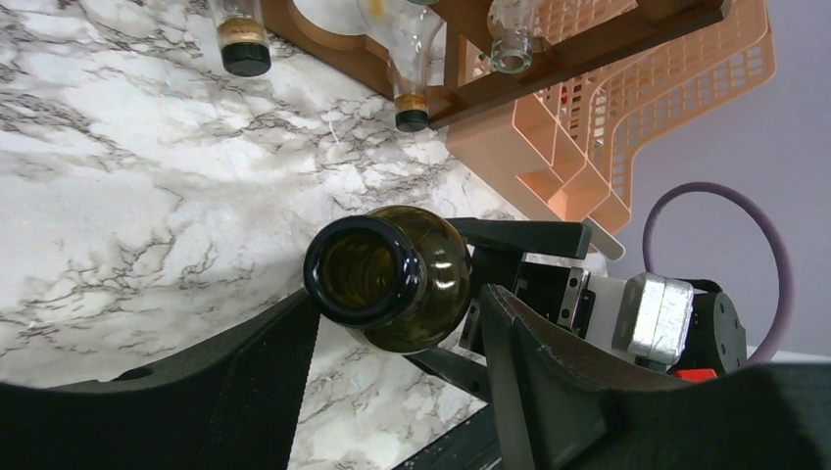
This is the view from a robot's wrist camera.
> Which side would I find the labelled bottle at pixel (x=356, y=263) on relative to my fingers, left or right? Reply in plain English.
Left for the labelled bottle at pixel (x=356, y=263).
